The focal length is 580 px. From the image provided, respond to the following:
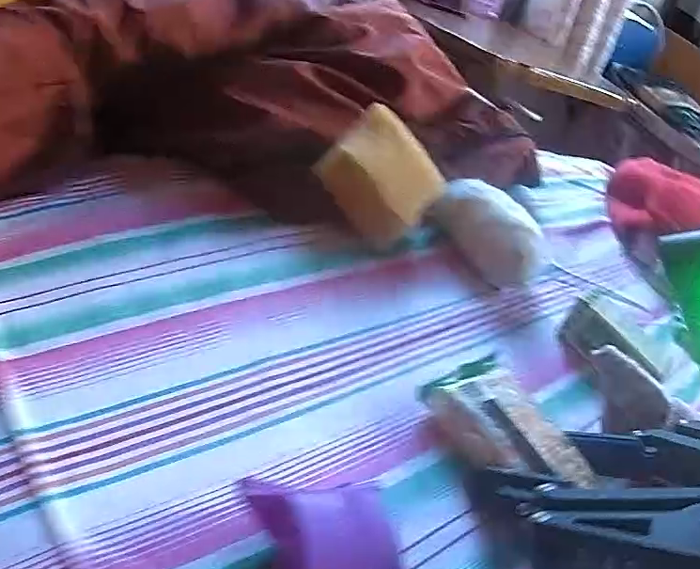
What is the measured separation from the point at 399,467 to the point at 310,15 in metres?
0.304

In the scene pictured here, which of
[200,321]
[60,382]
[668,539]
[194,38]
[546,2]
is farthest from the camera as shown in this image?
[546,2]

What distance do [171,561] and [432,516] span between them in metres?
0.103

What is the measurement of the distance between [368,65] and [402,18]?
0.084 m

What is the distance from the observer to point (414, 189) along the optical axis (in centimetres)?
33.7

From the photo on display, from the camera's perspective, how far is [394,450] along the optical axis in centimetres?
23.2

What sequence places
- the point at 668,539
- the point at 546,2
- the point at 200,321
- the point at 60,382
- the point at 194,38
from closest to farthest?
1. the point at 668,539
2. the point at 60,382
3. the point at 200,321
4. the point at 194,38
5. the point at 546,2

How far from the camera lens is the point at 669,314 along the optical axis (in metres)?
0.434

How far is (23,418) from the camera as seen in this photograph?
0.609 feet

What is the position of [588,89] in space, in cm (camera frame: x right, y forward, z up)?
(48.2, 104.8, 41.2)

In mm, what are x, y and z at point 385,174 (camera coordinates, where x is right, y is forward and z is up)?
(22, 327, 63)

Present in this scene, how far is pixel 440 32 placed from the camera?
0.938m

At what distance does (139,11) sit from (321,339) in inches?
8.71

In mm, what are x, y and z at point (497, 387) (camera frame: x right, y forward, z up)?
(68, 257, -44)

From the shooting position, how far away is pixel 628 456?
0.244 m

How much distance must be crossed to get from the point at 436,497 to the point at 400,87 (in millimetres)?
282

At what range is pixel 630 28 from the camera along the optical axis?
1.642 meters

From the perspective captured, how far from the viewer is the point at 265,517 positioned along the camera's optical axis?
17.7cm

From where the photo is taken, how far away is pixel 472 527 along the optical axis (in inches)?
8.42

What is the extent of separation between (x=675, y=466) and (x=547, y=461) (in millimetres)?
69

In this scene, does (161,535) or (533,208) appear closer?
(161,535)

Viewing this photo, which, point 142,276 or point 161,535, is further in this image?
point 142,276
